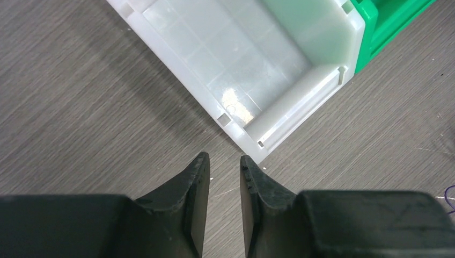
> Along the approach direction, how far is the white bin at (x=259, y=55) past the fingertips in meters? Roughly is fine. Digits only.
0.12
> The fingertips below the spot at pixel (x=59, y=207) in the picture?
no
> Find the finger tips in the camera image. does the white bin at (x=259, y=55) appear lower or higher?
higher
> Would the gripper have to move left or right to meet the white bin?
right
